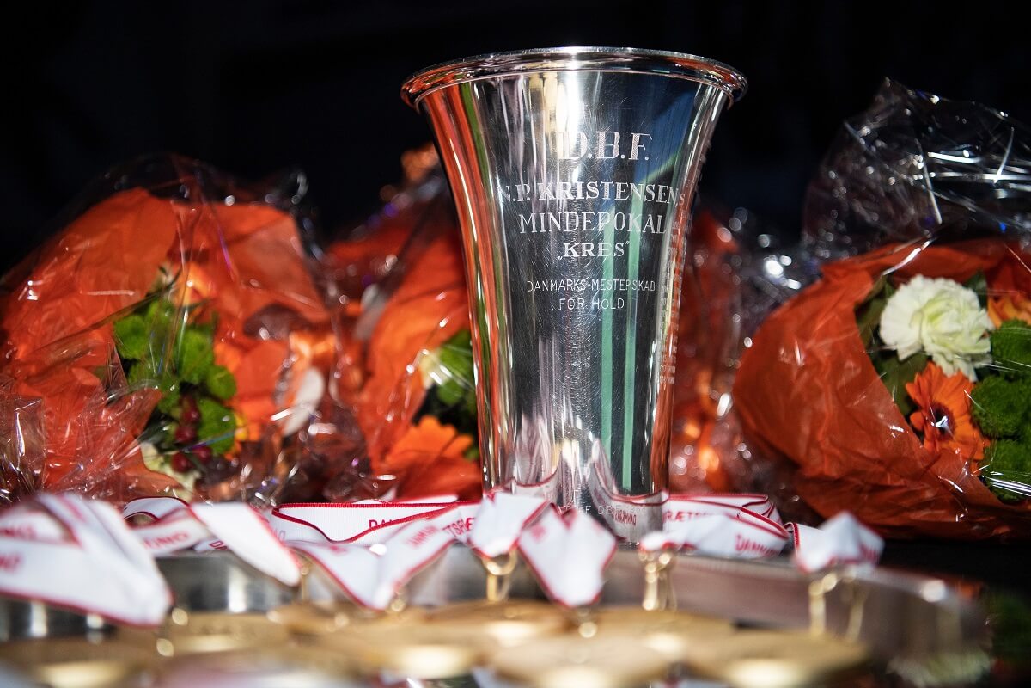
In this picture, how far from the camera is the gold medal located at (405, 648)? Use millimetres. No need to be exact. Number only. 621
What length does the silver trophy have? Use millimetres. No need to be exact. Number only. 223
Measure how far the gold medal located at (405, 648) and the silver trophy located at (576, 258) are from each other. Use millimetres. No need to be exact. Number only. 221
